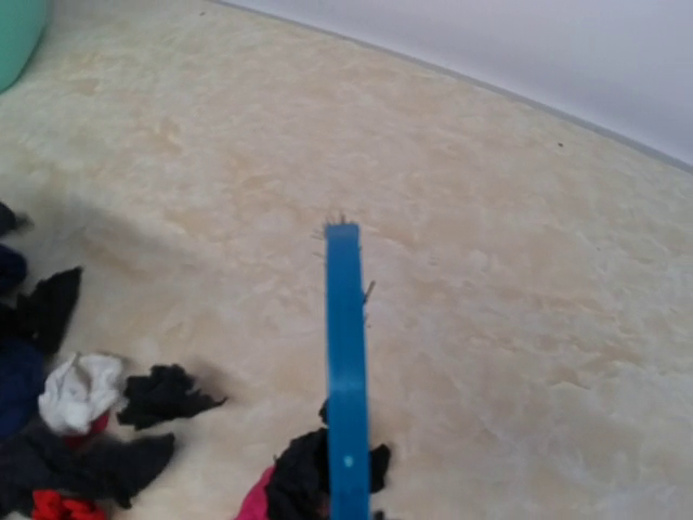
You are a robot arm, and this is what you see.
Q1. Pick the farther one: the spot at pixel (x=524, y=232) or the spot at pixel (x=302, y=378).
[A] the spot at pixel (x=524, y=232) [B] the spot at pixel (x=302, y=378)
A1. A

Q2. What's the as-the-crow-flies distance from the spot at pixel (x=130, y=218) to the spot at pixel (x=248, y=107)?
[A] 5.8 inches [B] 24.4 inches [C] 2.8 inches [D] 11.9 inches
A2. A

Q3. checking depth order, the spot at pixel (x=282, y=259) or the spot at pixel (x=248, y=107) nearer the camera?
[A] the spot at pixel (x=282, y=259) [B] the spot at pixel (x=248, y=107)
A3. A

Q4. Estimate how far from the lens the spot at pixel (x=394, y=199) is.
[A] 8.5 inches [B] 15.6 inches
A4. B

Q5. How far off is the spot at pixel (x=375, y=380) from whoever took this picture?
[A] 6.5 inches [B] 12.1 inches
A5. B

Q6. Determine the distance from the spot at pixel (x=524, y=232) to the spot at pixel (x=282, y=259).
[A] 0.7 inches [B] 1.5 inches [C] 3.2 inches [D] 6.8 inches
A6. D

